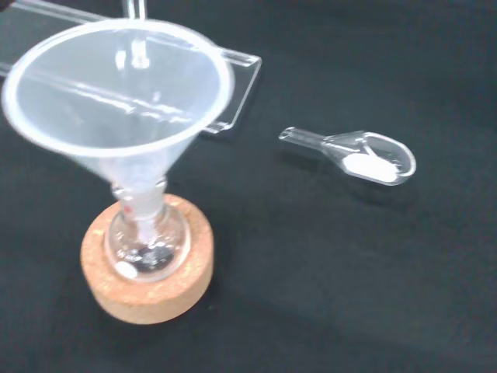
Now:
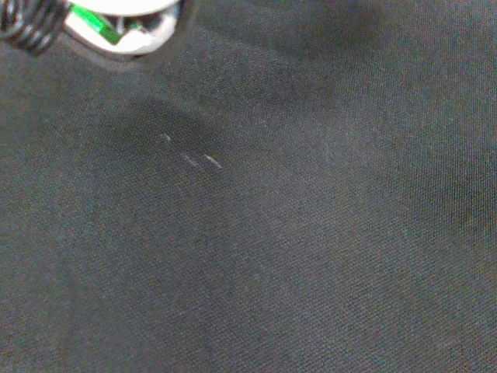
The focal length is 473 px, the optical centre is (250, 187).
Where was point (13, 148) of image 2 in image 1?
[300, 242]
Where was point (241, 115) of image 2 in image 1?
[381, 230]
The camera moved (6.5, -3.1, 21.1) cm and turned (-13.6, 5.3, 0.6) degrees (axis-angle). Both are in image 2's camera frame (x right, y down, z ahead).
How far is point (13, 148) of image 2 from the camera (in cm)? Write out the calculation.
In image 1: (300, 242)
Lens distortion: small
With the camera's turn undone = (300, 242) rotated by (13.6, -5.3, -0.6) degrees = (256, 129)
Disparity in x = 256 − 13 = 243 px
Pixels from centre = 256 − 250 = 6 px
Depth = (focal length × move right − pixels from centre × move ahead) ÷ disparity = (473 × 6.5 − 6 × 21.1) ÷ 243 = (3074.5 − 126.6) ÷ 243 = 2947.9 ÷ 243 = 12.1 cm
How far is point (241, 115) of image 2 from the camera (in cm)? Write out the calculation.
In image 1: (381, 230)
Lens distortion: small
With the camera's turn undone = (381, 230) rotated by (13.6, -5.3, -0.6) degrees = (335, 116)
Disparity in x = 335 − 241 = 94 px
Pixels from centre = 335 − 250 = 85 px
Depth = (focal length × move right − pixels from centre × move ahead) ÷ disparity = (473 × 6.5 − 85 × 21.1) ÷ 94 = (3074.5 − 1793.5) ÷ 94 = 1281 ÷ 94 = 13.6 cm
